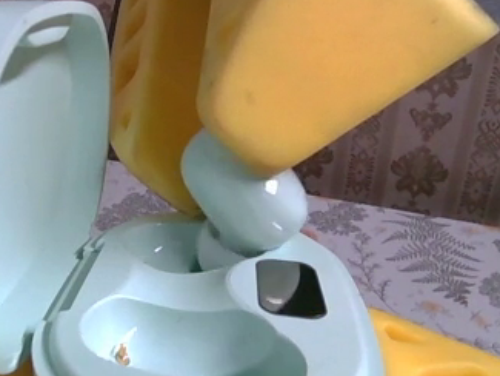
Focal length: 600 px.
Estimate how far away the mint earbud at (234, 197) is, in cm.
8.8
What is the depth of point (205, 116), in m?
0.080
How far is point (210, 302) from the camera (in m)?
0.079
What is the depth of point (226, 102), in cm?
7.8
